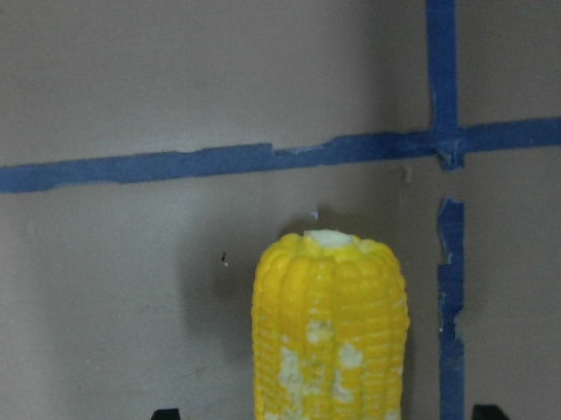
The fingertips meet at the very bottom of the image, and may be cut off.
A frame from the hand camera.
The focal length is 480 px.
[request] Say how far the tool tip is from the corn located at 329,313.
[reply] Roughly 4.4 cm.
